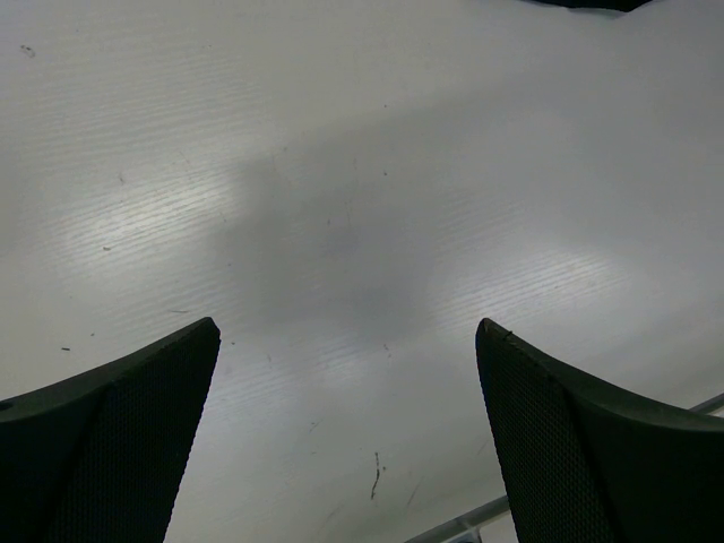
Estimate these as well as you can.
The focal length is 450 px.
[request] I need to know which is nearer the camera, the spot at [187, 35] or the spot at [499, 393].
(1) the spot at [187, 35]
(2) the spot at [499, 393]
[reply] 2
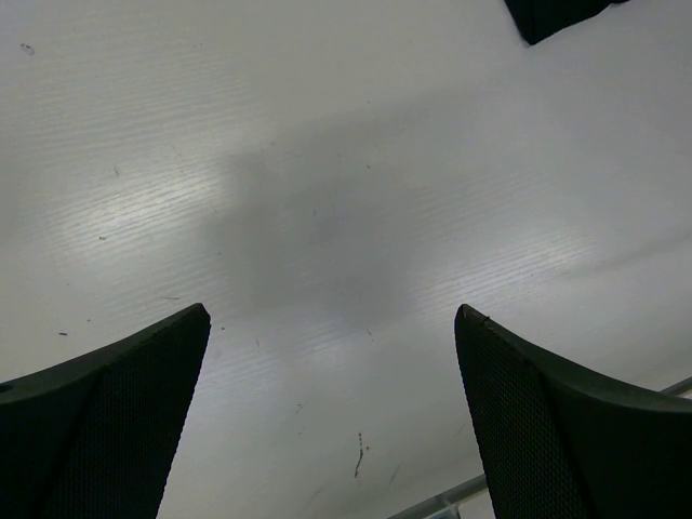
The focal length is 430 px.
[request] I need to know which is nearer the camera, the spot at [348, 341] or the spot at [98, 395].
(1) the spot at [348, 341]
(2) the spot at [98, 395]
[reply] 2
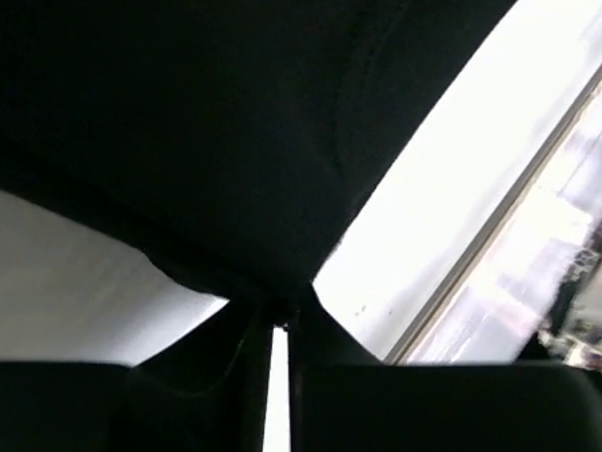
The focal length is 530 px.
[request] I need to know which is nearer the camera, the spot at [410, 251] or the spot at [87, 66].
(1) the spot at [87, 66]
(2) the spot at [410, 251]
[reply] 1
